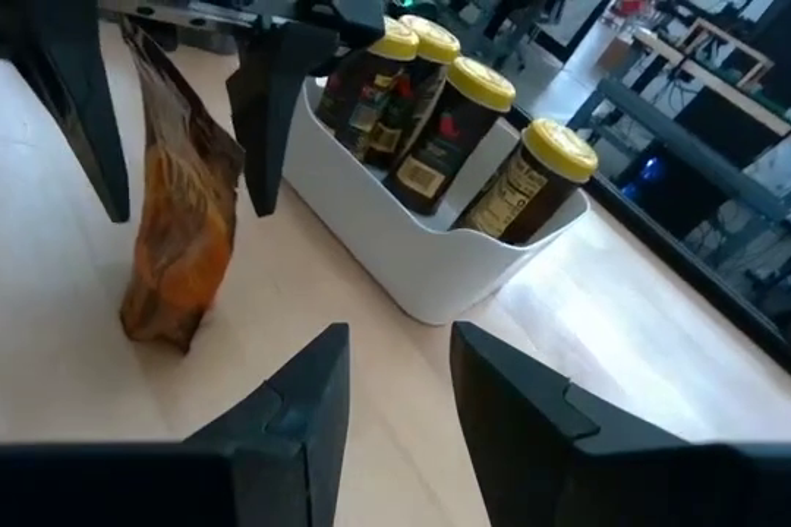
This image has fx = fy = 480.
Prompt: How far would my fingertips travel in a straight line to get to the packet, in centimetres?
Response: 11.1 cm

